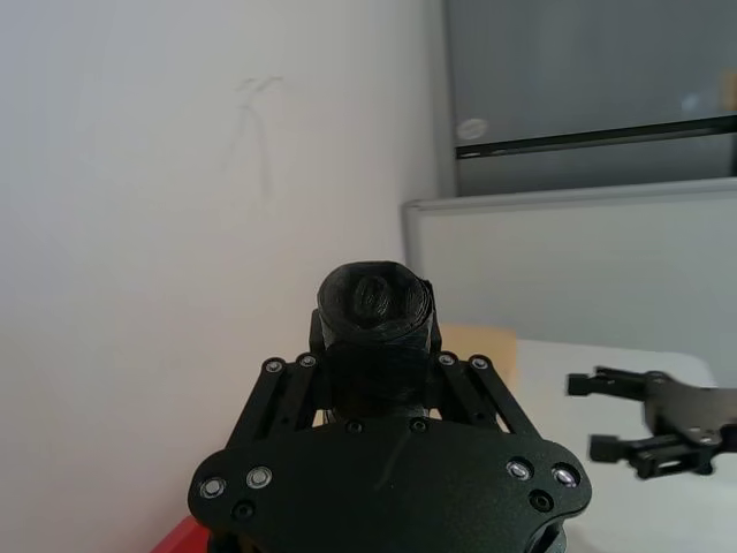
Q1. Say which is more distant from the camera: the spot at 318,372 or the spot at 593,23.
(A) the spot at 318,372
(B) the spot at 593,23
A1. (B) the spot at 593,23

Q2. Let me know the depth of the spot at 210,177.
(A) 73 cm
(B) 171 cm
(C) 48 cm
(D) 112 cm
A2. (C) 48 cm

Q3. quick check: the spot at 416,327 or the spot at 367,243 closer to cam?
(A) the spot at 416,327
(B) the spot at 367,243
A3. (A) the spot at 416,327

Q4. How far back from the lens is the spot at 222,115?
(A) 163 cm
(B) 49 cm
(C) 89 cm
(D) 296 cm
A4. (B) 49 cm

